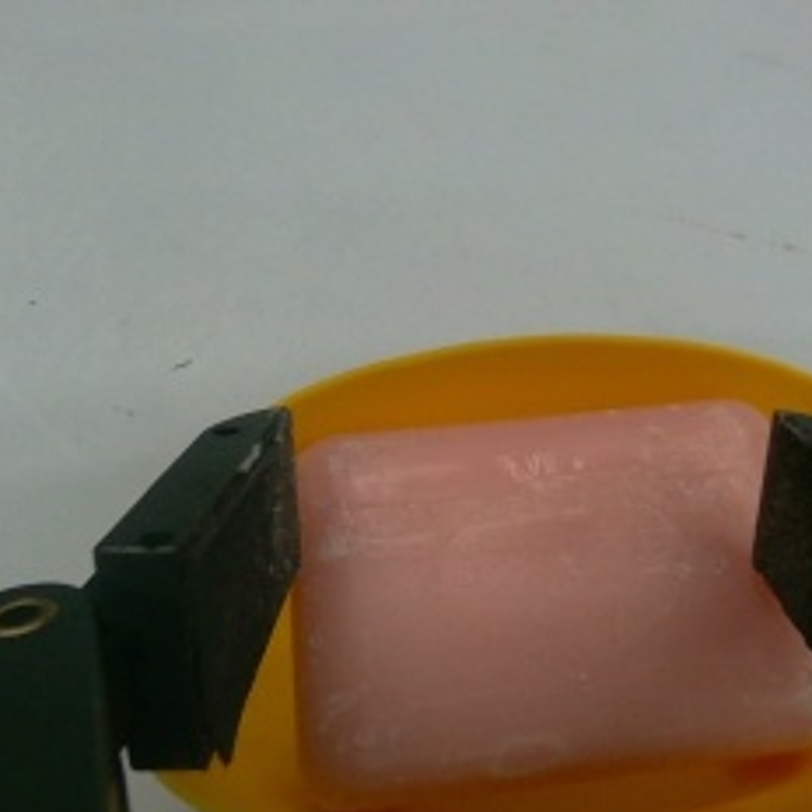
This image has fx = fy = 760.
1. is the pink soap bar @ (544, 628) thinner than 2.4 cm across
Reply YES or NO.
NO
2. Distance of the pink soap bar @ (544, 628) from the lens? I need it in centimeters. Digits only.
9
